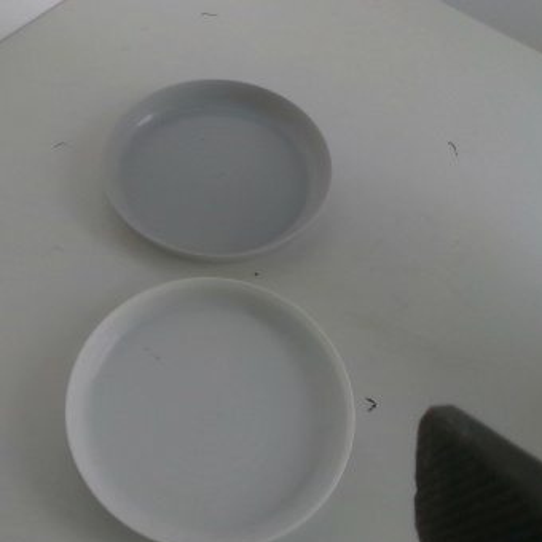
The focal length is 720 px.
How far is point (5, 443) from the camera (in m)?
0.49
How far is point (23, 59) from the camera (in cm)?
71.6
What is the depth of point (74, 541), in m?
0.45
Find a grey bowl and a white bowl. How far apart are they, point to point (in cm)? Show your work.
Grey bowl: at (219, 166), depth ≈ 63.7 cm
White bowl: at (211, 408), depth ≈ 49.1 cm
Difference in the image plane ≈ 19.0 cm
Depth difference = 63.7 - 49.1 = 14.6 cm
Straight-line distance = √(difference in the image plane² + depth difference²) = √(19.0² + 14.6²) = 24.0 cm
